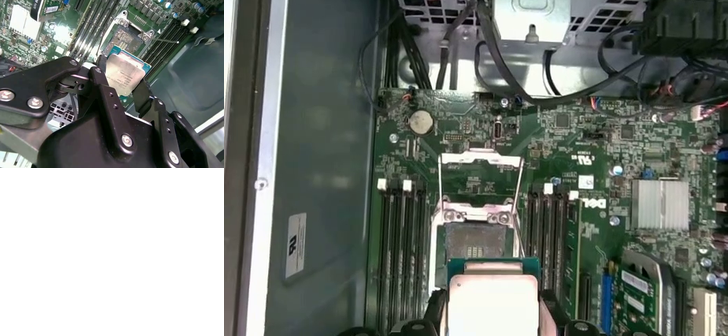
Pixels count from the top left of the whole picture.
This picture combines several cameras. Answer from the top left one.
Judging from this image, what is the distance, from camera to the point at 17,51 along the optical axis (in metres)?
0.262

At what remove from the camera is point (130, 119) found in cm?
9.0

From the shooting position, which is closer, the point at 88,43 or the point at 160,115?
the point at 160,115

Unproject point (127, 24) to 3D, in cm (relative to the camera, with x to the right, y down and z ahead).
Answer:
(2.6, -9.6, 22.9)

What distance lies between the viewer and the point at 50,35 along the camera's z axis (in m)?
0.244

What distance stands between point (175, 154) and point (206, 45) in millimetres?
197

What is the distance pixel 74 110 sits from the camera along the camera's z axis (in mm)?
267

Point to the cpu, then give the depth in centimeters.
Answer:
[123, 72], 14.7 centimeters

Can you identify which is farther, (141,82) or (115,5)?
(115,5)

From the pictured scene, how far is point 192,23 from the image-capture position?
21.8cm

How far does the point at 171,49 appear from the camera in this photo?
24.8 centimetres

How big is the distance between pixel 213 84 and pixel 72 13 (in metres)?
0.225

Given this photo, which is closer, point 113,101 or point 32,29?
point 113,101

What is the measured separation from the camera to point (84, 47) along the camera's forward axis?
25.0cm

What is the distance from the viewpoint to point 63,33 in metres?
0.242

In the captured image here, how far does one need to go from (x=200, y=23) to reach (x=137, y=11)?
4.19 inches

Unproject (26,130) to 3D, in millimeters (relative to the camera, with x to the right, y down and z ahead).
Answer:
(-38, 21, 61)

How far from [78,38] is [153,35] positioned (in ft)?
0.425
